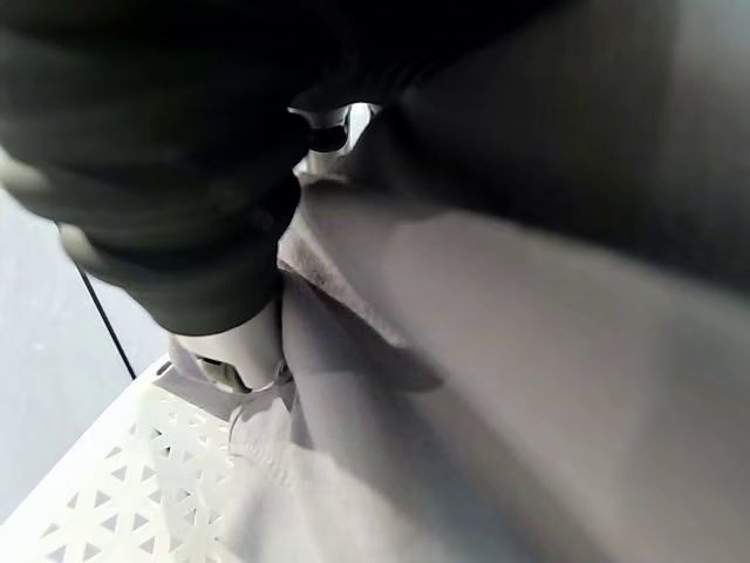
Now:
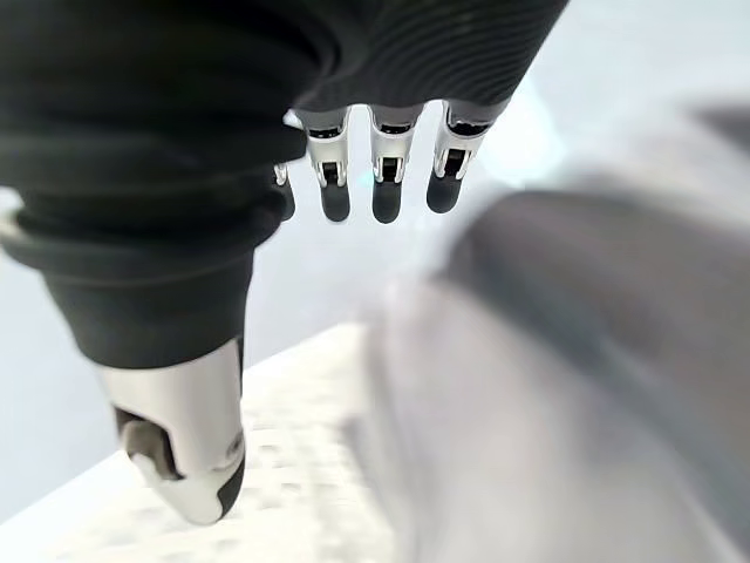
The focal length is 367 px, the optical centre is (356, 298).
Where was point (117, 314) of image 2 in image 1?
on the gripper
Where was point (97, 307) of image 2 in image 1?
on the gripper
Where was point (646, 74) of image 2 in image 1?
hidden
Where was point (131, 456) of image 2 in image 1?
on the gripper
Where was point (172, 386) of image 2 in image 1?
on the gripper
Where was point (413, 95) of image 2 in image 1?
on the gripper
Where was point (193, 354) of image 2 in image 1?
on the gripper
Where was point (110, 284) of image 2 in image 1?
on the gripper
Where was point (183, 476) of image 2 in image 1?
on the gripper
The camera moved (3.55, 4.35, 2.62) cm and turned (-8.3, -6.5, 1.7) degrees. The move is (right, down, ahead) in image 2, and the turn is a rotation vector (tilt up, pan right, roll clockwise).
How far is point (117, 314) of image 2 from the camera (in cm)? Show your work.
Match in image 1: it moves with the camera, so can't triangulate
Estimated depth ~ 5.4 cm
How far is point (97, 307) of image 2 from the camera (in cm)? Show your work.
Match in image 1: it moves with the camera, so can't triangulate
Estimated depth ~ 5.3 cm
